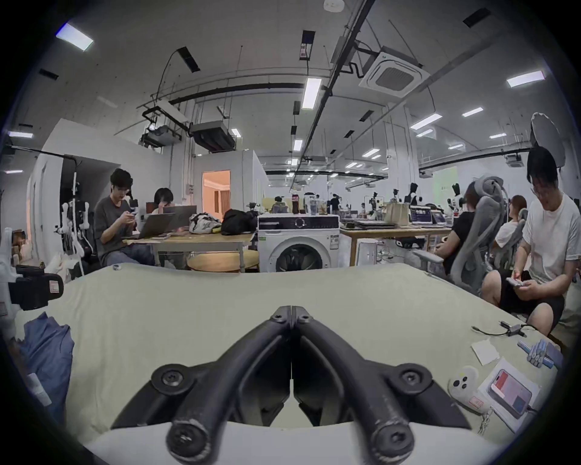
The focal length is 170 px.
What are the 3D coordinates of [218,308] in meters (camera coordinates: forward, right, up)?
(0.517, -0.244, -0.255)

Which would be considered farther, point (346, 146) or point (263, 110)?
point (346, 146)

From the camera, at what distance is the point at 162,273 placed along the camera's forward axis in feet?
2.54

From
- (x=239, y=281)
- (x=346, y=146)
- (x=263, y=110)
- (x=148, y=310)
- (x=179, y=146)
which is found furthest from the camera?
(x=346, y=146)

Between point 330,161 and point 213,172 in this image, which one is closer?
point 213,172

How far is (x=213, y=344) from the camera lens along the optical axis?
0.34 metres

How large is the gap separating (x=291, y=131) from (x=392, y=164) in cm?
470.7

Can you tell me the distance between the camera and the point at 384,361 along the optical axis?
27.1 centimetres

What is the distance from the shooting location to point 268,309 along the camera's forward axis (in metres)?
0.53

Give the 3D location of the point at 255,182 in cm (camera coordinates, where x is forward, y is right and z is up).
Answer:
(628.7, -131.6, 192.8)

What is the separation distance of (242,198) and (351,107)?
566.7 centimetres

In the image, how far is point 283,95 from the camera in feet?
16.02

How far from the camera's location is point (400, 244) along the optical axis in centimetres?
352.8

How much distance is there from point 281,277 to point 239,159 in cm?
590.1

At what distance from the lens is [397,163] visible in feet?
16.81

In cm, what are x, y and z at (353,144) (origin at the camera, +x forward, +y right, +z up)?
(760.2, 317.3, 443.5)

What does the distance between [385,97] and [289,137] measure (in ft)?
15.46

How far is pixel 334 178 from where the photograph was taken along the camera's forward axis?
786.1 centimetres

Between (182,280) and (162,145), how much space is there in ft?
20.60

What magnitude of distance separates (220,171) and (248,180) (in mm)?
1105

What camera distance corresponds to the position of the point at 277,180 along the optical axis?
8.12 meters

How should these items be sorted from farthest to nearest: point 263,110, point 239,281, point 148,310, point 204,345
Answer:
point 263,110 > point 239,281 > point 148,310 > point 204,345

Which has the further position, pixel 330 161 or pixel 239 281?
pixel 330 161
